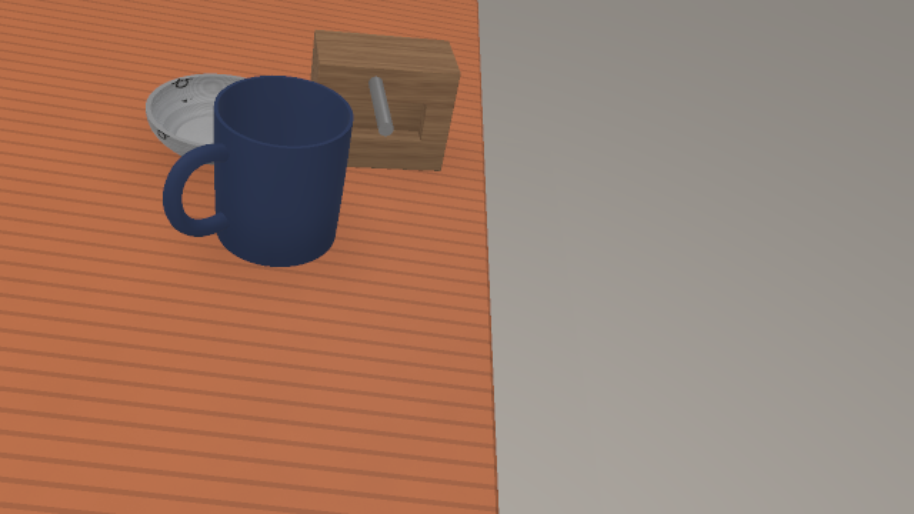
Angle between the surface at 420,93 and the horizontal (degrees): 90
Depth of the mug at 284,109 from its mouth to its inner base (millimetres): 79
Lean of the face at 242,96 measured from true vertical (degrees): 0
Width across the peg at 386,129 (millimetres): 9
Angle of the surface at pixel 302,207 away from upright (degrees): 1
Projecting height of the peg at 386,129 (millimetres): 55
